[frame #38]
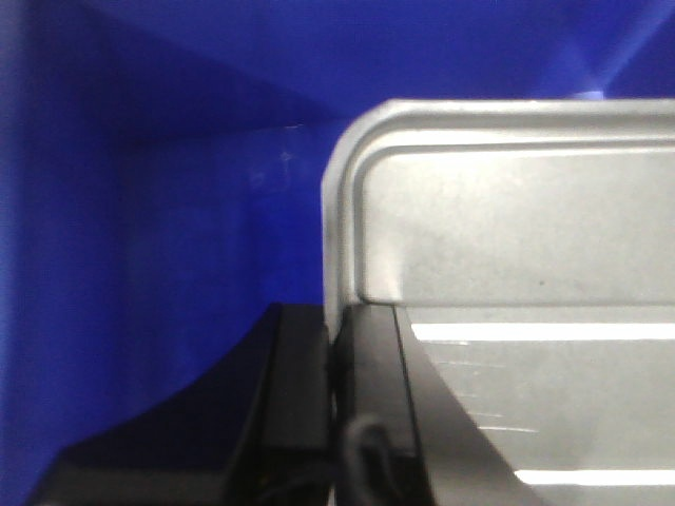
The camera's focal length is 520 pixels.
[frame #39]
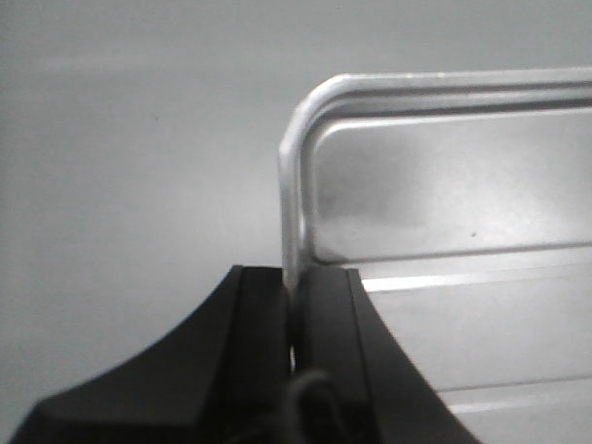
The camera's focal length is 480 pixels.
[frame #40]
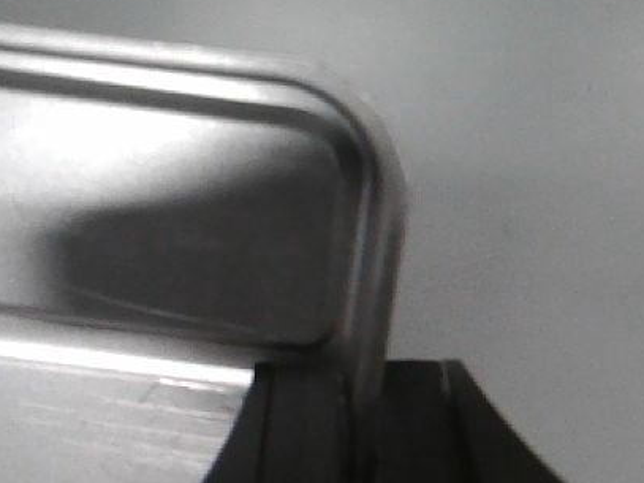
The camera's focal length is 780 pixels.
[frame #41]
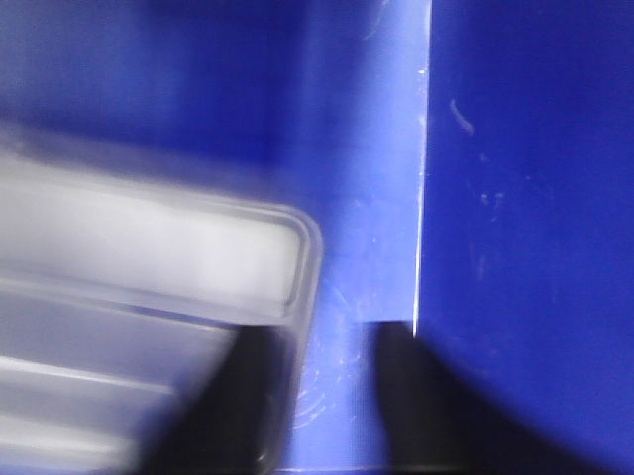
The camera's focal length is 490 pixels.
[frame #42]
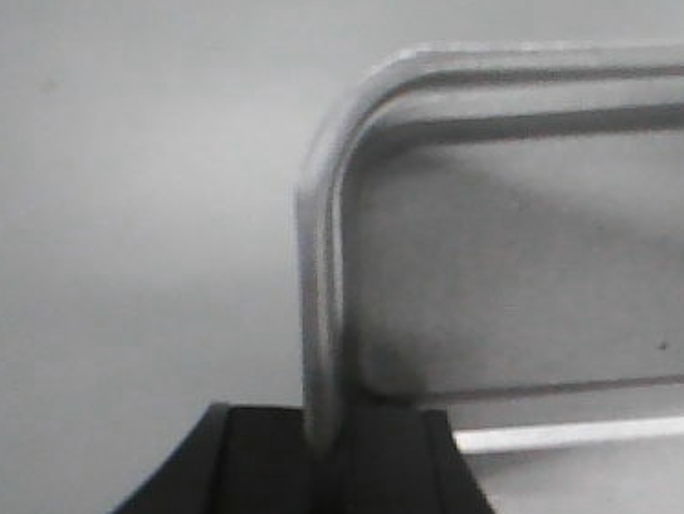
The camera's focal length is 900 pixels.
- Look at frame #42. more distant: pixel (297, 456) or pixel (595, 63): pixel (595, 63)
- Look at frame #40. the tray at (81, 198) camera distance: 12.3 centimetres
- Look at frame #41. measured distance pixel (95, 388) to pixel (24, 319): 3.5 centimetres
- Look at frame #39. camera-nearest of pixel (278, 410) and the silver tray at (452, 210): pixel (278, 410)
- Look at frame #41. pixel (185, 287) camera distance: 17.5 centimetres
